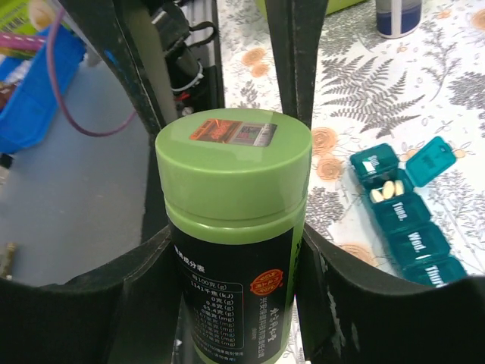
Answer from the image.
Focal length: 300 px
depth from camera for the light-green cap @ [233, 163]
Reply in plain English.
Around 8 cm.
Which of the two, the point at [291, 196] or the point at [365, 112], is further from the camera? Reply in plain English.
That would be the point at [365, 112].
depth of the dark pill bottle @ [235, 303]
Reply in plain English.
Roughly 10 cm.
